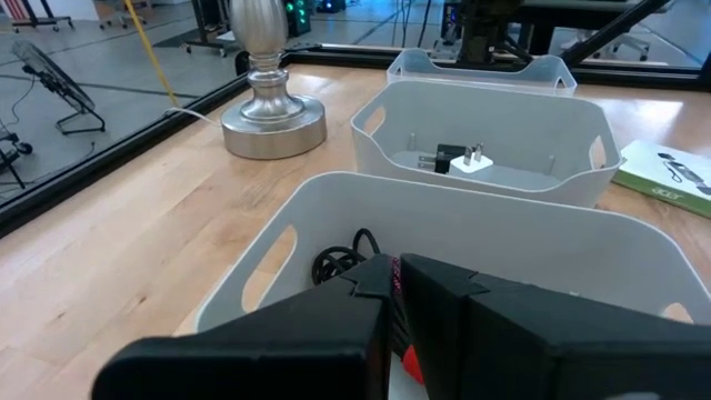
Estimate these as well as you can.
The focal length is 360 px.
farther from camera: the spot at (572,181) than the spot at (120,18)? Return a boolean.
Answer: False
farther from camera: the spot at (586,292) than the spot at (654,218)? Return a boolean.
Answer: False
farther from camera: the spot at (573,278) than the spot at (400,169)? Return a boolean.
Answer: False
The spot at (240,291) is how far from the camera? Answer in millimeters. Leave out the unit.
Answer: 165
